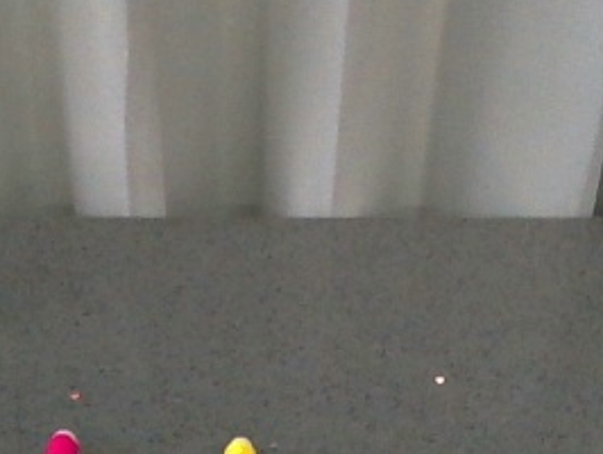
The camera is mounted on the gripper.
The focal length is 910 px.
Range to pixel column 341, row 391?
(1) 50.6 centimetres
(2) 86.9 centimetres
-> (1)
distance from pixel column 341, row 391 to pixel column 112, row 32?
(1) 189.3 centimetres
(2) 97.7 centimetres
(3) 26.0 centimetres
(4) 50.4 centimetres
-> (3)
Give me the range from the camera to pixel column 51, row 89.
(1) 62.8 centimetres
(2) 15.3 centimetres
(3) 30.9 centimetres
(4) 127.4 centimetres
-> (1)
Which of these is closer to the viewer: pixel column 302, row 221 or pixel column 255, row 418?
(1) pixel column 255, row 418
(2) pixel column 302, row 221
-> (1)
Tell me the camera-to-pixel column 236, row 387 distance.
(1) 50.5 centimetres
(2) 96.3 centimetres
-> (1)
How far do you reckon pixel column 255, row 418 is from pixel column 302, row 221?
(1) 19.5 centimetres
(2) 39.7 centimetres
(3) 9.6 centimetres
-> (1)
